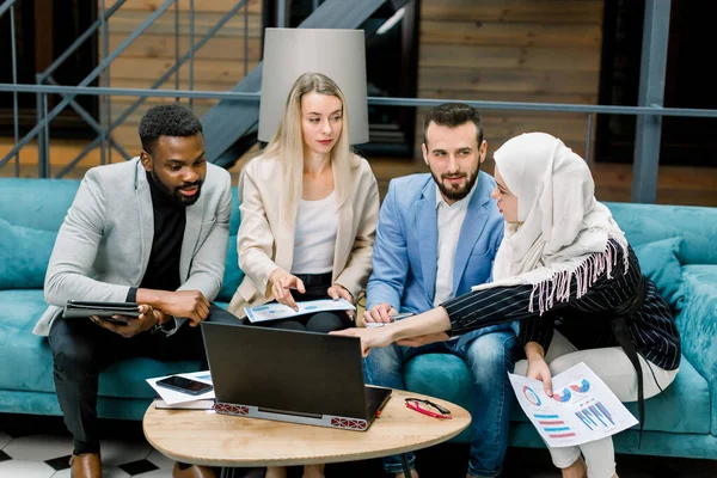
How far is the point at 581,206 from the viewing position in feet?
7.92

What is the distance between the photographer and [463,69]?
657cm

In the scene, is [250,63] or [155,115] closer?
[155,115]

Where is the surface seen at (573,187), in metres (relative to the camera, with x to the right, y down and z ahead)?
(0.55, -0.13, 2.41)

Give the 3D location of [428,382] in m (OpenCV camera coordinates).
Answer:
(0.21, 0.43, 2.79)

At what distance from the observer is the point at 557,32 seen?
21.4 feet

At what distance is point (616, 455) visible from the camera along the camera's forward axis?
3.10 meters

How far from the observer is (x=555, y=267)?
8.04ft

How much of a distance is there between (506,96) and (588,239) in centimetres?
433

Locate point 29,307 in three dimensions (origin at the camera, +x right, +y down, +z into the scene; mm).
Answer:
(-1113, 232, 3170)

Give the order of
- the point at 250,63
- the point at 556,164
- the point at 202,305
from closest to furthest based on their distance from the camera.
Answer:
the point at 556,164 < the point at 202,305 < the point at 250,63

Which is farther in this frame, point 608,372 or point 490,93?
point 490,93

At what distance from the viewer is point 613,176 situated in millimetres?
6660

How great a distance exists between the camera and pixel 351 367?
2.03 metres

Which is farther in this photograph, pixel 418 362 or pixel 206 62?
pixel 206 62

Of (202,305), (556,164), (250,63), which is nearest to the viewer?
(556,164)

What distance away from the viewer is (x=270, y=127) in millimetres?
3465

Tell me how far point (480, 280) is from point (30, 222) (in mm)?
1694

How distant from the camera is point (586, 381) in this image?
2.44 metres

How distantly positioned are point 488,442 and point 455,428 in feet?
1.87

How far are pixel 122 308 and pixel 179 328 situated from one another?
1.19ft

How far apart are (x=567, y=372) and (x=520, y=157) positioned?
58 cm

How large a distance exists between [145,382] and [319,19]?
73.8 inches
